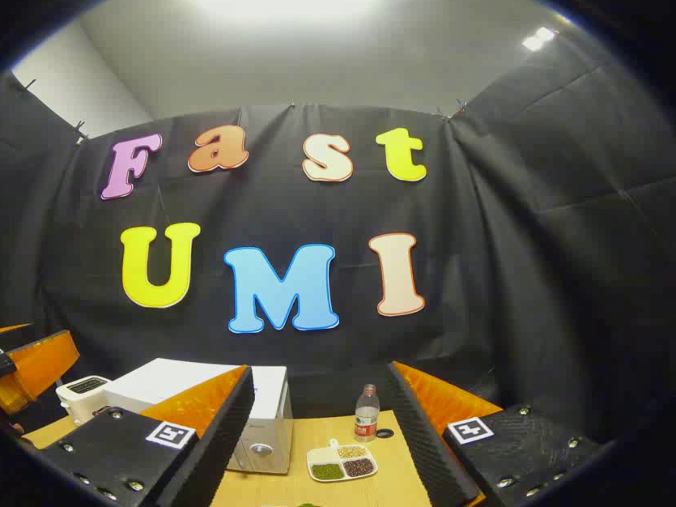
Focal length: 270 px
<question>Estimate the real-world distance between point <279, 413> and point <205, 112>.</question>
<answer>119.0 centimetres</answer>
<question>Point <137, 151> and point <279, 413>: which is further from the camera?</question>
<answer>point <137, 151></answer>
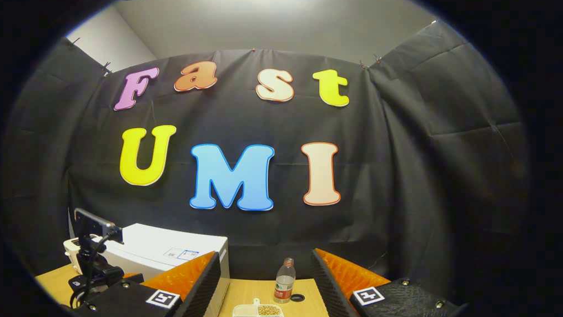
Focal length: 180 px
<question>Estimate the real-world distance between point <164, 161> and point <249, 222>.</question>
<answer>46.2 centimetres</answer>
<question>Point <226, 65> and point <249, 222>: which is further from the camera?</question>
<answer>point <226, 65></answer>
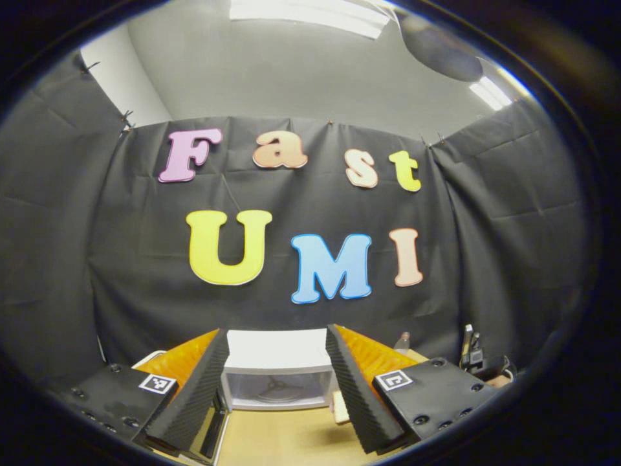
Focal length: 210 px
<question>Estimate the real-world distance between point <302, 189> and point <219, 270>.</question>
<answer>52.7 centimetres</answer>
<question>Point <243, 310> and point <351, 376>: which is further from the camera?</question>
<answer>point <243, 310></answer>
